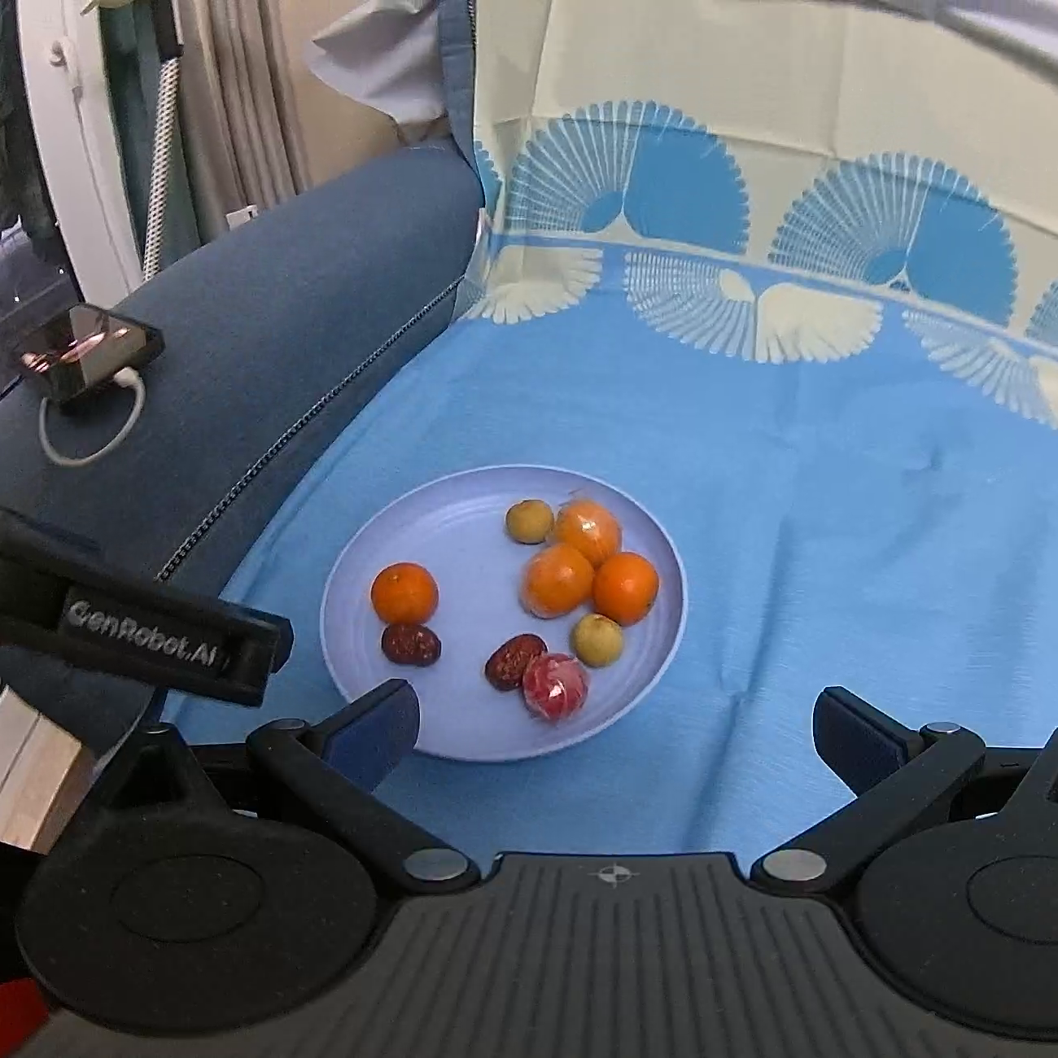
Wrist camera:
Prompt: Give me the width of the plastic-wrapped red apple, please. (Unit: inches) Return JSON.
Response: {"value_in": 1.2}

Prompt: The plate and the brown date @ (506,666): which is further from the camera? Return JSON.
Response: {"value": "plate"}

